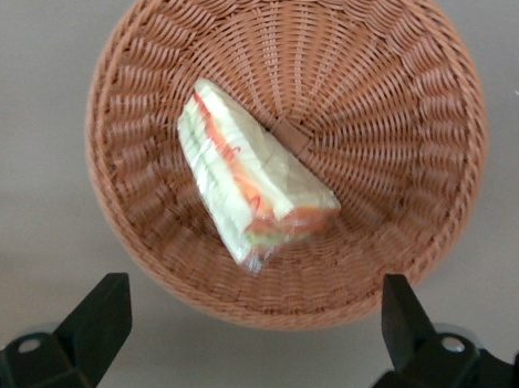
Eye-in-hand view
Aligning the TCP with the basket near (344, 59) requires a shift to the right.
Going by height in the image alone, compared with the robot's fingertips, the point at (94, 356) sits lower.
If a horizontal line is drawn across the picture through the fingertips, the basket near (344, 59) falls above it.
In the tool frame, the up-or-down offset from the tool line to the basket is 8.8 cm up.
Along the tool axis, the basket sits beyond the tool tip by 19.2 cm.
